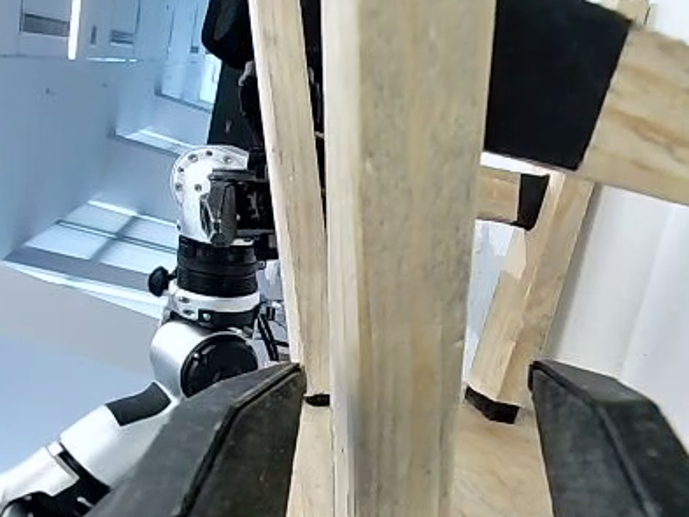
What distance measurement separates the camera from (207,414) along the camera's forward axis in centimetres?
7.6

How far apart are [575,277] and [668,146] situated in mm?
197

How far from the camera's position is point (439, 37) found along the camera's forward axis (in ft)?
0.24

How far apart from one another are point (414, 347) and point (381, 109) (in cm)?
3.5

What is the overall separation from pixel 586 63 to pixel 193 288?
35.1 cm

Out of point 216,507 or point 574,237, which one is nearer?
point 216,507

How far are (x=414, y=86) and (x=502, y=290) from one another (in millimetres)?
215

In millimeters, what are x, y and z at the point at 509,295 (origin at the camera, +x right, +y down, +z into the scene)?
(85, 18, 266)

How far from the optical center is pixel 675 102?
0.09 meters

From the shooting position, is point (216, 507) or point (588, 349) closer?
point (216, 507)

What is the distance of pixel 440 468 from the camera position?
0.287ft

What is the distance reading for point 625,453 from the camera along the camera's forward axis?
0.06 meters

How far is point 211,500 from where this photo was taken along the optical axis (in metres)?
0.06

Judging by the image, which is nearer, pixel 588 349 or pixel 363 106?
pixel 363 106

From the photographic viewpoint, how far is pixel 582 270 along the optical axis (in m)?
0.27

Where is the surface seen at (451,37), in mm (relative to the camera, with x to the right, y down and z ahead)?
(14, -28, 73)

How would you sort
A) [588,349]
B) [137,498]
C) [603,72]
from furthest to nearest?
[588,349]
[603,72]
[137,498]

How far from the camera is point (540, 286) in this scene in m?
0.26

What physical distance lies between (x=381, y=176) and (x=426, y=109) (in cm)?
1.1

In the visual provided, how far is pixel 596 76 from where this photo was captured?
0.09 meters

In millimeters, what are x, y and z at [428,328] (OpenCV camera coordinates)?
(13, 11, 81)

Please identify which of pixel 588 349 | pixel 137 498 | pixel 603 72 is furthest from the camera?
pixel 588 349

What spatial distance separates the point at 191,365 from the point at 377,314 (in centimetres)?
33.3
